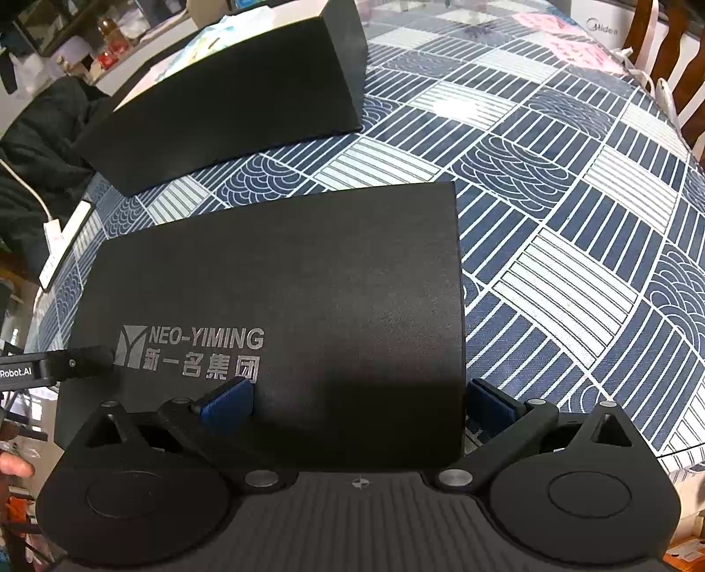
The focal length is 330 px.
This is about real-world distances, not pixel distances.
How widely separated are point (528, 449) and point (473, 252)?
14.9 cm

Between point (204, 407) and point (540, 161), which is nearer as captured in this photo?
point (204, 407)

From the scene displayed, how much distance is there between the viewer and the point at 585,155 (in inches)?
8.09

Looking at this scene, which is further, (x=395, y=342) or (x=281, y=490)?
(x=395, y=342)

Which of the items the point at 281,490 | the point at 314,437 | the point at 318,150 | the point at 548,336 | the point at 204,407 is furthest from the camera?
the point at 318,150

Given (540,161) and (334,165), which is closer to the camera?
(540,161)

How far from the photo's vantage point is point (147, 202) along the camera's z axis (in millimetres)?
319

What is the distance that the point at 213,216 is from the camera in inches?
7.77

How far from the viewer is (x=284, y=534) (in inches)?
1.57

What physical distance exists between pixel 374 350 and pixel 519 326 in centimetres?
9.2

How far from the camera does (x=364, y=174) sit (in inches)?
9.67

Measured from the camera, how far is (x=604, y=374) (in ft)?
0.487

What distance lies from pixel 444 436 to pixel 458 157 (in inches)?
8.05

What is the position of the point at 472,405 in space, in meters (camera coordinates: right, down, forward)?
(0.045, 0.041, 0.123)

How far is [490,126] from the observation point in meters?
0.238

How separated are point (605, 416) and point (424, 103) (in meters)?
0.297

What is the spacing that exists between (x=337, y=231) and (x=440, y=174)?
11.2cm

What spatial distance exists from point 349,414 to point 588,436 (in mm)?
92

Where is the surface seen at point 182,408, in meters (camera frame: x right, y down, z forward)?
(-0.053, 0.031, 0.084)

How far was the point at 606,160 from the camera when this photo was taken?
0.653 ft

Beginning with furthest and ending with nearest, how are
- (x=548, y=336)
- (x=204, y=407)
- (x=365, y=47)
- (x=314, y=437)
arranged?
1. (x=365, y=47)
2. (x=548, y=336)
3. (x=314, y=437)
4. (x=204, y=407)

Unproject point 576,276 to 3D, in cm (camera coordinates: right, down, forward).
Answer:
(13.5, -1.7, 17.4)

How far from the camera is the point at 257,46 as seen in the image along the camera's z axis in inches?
7.04
